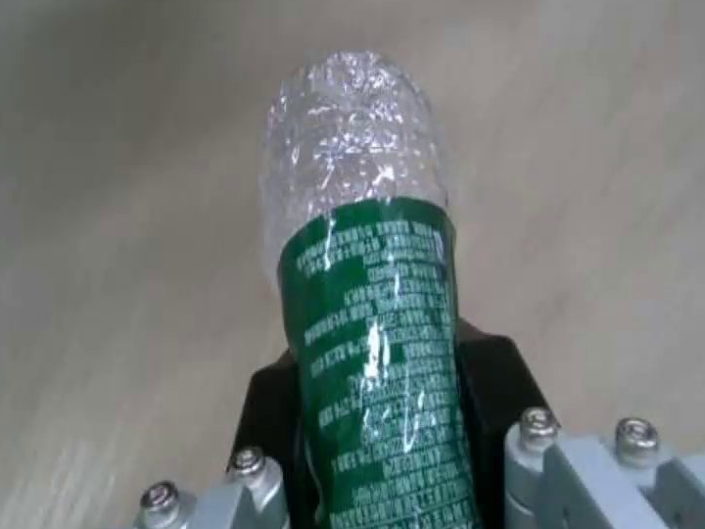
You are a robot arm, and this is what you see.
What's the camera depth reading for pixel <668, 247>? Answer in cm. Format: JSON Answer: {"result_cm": 38.8}
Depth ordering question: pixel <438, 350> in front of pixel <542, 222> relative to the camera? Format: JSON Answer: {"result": true}
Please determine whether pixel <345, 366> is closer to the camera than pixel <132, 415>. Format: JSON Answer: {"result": true}
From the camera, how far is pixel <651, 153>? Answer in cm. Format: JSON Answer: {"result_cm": 43.8}
